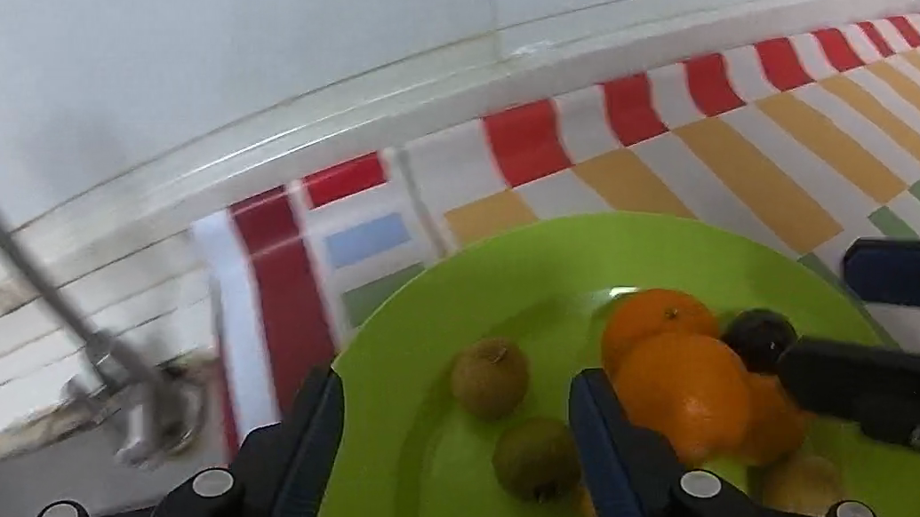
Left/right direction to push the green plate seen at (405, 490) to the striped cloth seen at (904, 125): right.
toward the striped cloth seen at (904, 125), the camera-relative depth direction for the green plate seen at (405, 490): farther
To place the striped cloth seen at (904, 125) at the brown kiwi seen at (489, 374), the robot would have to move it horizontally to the left in the image.
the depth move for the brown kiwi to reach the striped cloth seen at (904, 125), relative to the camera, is farther
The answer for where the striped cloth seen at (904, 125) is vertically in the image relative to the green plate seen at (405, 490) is up.
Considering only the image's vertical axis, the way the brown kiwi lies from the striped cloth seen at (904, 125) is down.
